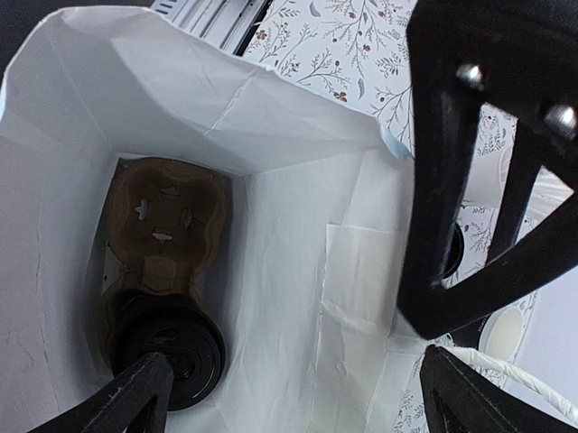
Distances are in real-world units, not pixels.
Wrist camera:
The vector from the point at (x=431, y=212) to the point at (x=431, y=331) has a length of 3 cm.
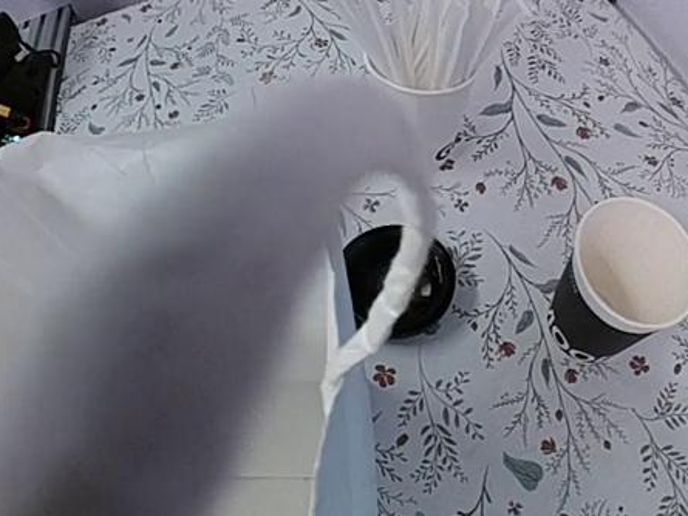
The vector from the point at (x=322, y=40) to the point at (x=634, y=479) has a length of 51 cm.
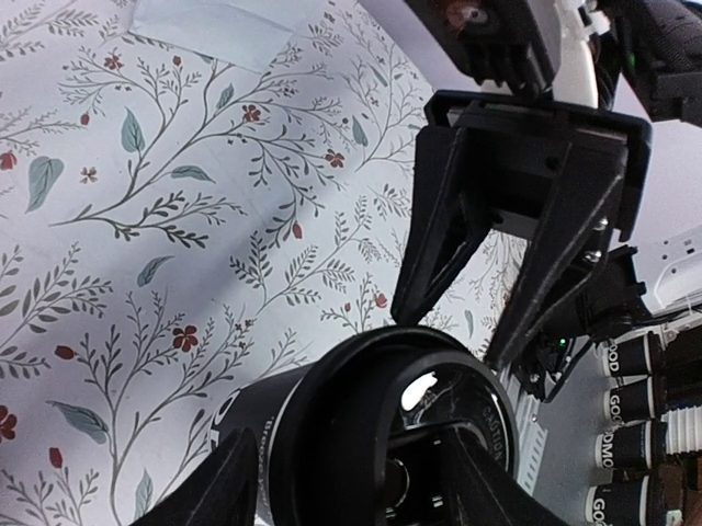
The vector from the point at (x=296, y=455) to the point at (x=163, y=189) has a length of 17 cm.
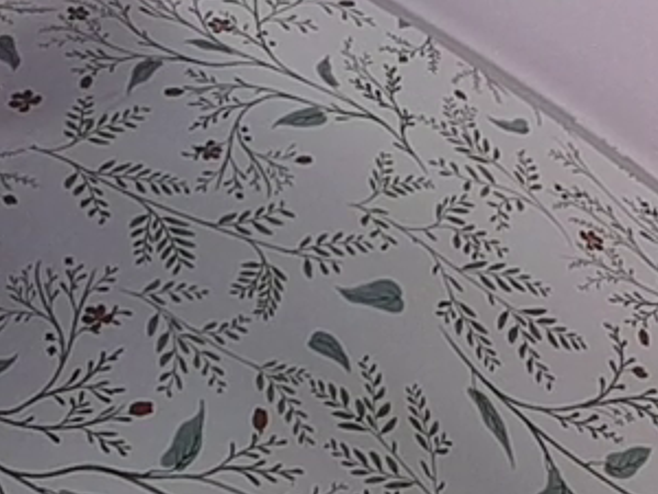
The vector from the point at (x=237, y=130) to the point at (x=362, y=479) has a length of 20 cm.
